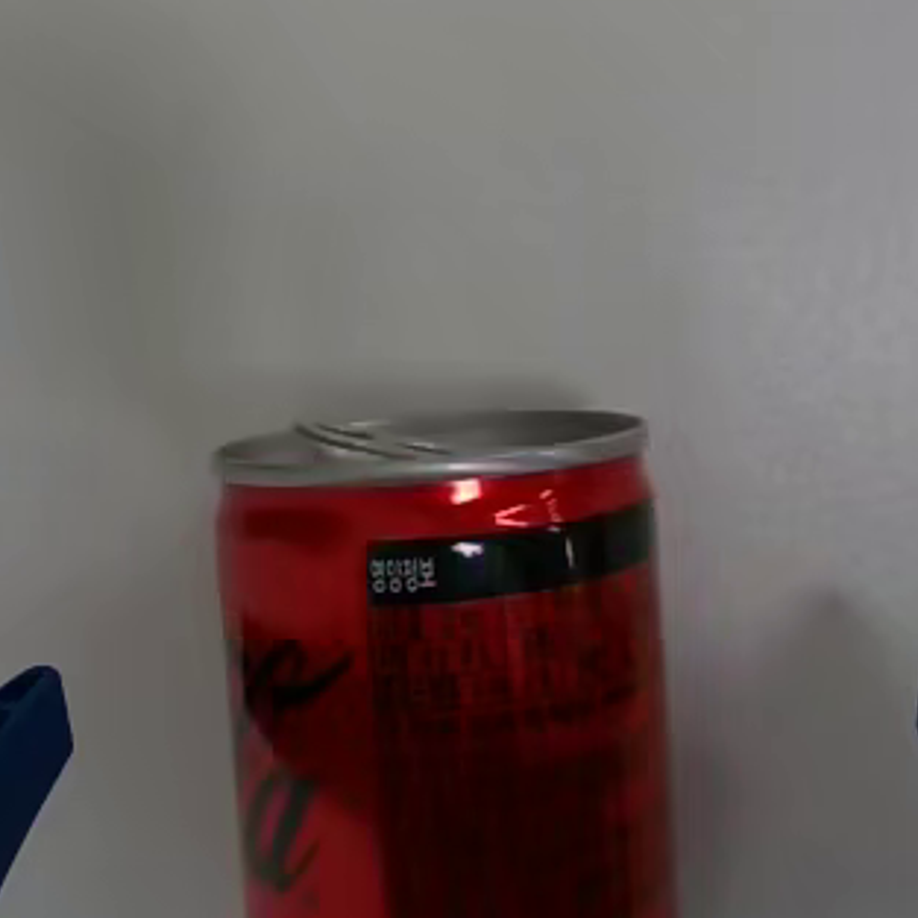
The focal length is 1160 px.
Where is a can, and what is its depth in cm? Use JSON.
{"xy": [453, 857], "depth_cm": 11.7}
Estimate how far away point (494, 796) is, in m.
0.117
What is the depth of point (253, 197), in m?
0.167
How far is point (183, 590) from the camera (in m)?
0.170
